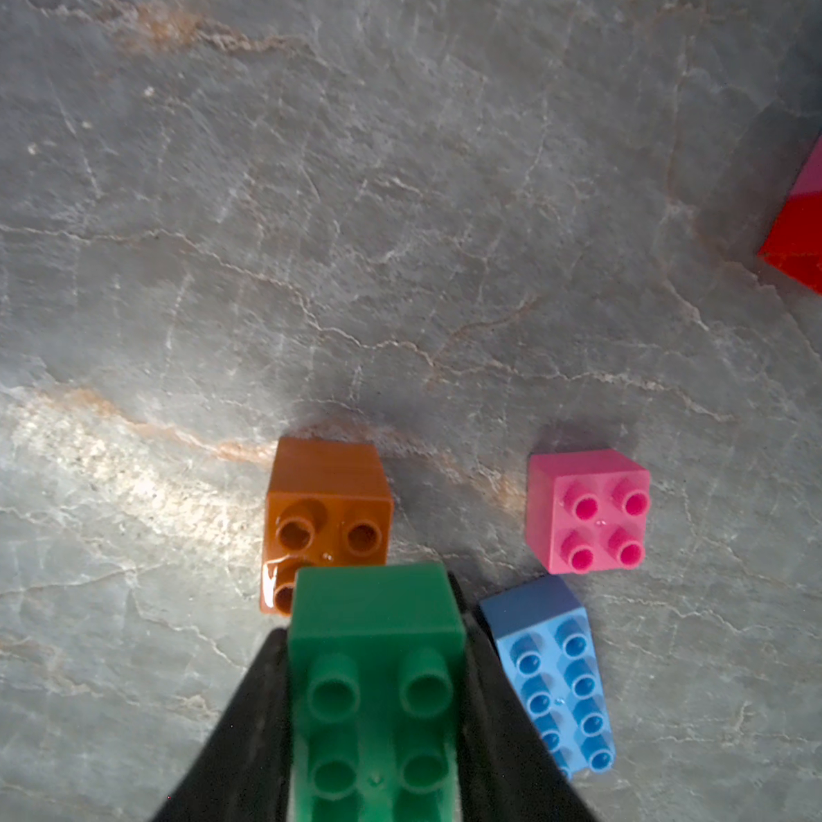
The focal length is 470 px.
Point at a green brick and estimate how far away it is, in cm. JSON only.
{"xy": [376, 641], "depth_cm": 8.0}
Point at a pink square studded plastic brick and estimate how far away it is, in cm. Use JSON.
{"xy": [588, 491], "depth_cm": 14.1}
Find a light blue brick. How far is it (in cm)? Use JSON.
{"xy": [533, 615], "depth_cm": 15.7}
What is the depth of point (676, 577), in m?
0.179
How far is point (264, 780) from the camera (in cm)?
7.0
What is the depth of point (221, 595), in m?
0.158
